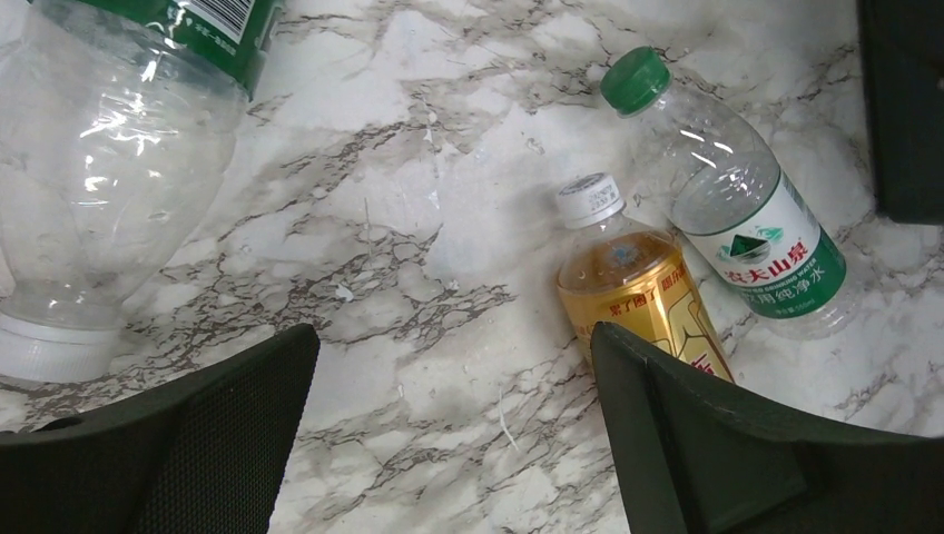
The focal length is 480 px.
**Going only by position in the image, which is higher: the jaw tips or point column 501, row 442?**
the jaw tips

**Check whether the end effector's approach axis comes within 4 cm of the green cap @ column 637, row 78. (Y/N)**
N

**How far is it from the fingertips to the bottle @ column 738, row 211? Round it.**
20 cm

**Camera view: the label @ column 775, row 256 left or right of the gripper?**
right

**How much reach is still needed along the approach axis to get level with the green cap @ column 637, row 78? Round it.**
14 cm

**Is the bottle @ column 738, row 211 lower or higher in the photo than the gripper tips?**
higher

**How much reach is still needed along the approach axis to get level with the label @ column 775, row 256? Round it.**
10 cm

